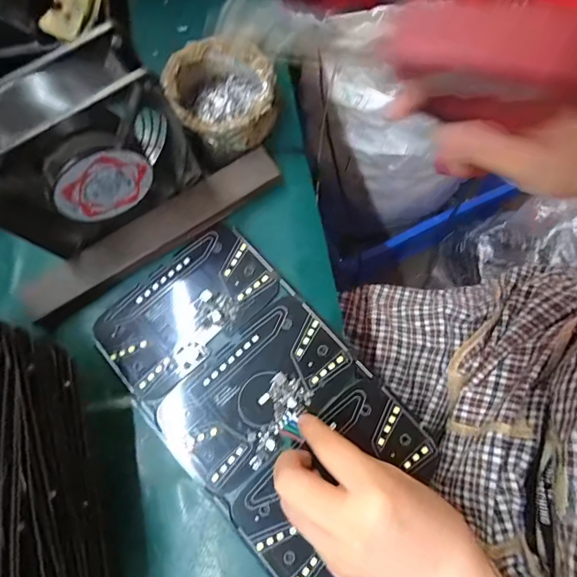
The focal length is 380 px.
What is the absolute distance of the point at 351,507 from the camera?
18.6cm

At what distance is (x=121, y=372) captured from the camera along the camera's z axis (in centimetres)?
27.1

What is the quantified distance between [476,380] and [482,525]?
11.8cm

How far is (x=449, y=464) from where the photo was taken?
33.5 centimetres

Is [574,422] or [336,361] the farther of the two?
[336,361]

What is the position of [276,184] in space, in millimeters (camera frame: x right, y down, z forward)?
(-9, -82, 302)

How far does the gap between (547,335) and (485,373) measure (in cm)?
6.4

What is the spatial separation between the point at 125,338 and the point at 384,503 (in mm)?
201

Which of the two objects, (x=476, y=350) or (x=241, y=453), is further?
(x=476, y=350)

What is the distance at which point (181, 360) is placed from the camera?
0.27m

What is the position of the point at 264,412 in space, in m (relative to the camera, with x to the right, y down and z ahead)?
(-0.017, 0.086, 0.264)

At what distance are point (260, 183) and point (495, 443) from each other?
0.27 metres

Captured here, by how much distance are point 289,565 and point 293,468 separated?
0.08 metres

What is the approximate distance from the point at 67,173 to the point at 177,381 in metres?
0.15

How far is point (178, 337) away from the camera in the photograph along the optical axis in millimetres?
277

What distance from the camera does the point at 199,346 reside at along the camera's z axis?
0.28 meters

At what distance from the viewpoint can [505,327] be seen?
14.80 inches

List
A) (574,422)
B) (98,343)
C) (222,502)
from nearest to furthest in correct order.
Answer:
(574,422) < (222,502) < (98,343)

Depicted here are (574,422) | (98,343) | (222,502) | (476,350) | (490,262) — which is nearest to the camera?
(574,422)

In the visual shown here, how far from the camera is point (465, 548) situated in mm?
197

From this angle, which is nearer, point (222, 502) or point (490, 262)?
point (222, 502)

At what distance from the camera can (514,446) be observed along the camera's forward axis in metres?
0.30

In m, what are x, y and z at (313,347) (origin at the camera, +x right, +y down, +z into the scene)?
(0.018, 0.042, 0.272)
